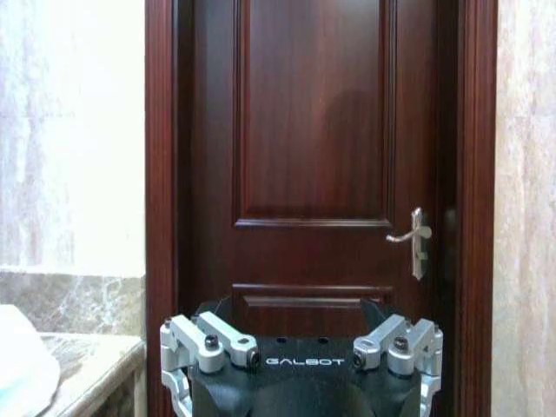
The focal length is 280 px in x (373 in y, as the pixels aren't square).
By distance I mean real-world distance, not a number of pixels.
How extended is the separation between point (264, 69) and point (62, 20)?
0.475 meters

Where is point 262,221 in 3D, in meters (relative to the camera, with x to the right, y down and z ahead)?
(-0.048, 0.018, 0.714)

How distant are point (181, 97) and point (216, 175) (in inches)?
6.28

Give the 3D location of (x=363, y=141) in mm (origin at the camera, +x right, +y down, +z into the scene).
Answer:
(204, -132, 707)

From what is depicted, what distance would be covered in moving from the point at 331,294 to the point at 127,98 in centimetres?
59.8

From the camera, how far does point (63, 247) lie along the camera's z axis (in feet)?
2.110

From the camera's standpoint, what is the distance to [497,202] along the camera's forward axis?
61.2 cm

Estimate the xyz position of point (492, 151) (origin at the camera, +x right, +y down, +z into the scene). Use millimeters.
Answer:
(446, -95, 595)

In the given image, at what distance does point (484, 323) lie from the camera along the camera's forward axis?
1.949 feet

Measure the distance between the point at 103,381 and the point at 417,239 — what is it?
0.695 metres

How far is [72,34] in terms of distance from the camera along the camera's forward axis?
65.2 centimetres

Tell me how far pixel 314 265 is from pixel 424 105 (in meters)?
0.405

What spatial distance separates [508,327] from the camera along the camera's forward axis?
60.9cm

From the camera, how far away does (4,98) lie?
653 mm

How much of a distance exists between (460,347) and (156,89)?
0.783 meters

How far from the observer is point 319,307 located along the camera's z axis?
71.1 cm

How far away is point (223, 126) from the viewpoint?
2.337 feet

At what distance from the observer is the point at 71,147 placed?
25.53 inches
